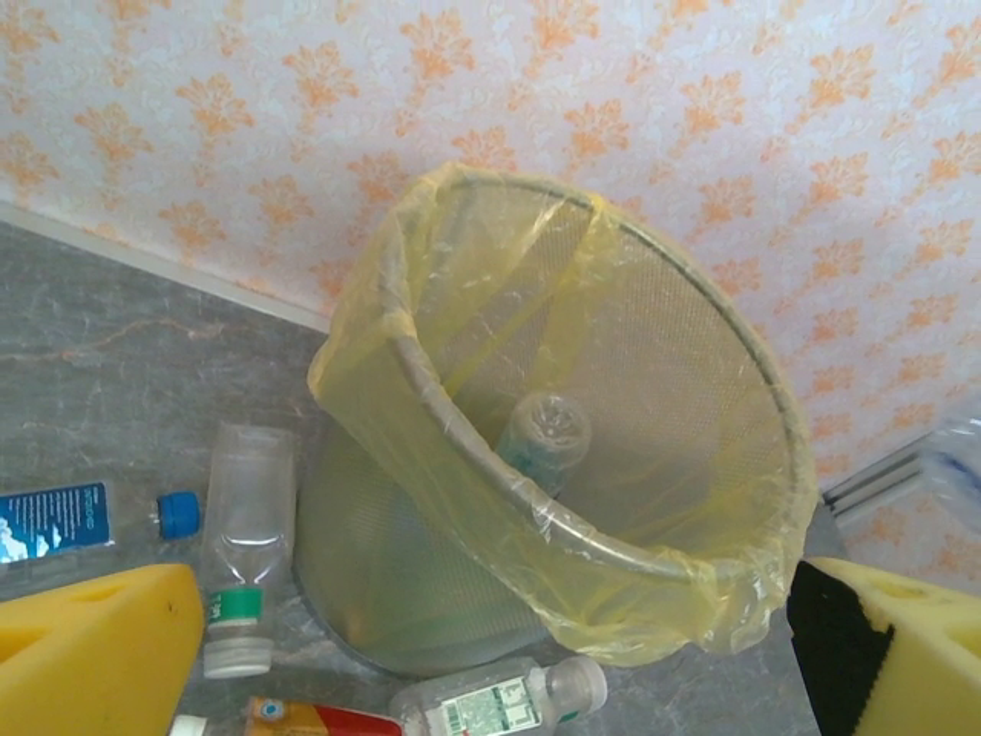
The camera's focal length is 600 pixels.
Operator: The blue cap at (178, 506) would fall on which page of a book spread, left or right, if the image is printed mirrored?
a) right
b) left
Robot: a) right
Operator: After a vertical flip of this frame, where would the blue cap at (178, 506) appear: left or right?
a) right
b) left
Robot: b) left
